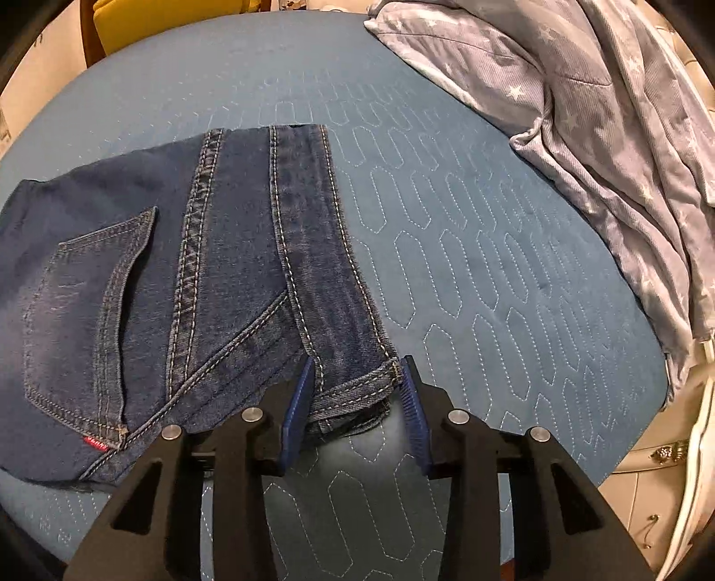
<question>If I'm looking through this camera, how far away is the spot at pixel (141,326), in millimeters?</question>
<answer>I'd say 114 millimeters.</answer>
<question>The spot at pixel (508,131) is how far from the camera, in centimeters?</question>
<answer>31.1 centimeters or so.</answer>
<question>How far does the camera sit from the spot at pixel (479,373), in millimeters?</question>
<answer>Close to 157 millimeters.</answer>
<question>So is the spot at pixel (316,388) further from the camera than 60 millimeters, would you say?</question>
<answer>yes</answer>
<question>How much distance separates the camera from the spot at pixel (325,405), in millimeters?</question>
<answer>Depth: 114 millimeters.</answer>
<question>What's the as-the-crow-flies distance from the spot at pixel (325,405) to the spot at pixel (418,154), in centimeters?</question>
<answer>23.7 centimeters or so.</answer>
